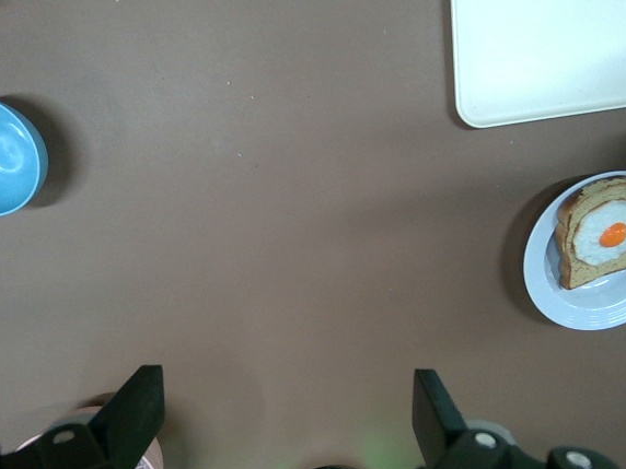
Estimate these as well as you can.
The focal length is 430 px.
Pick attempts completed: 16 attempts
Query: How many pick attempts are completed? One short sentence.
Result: 16 attempts are completed.
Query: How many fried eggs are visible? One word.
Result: One
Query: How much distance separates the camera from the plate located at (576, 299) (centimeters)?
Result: Approx. 57.9 cm.
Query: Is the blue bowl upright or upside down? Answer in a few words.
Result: It's upright.
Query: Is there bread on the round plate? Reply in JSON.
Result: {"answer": "yes"}
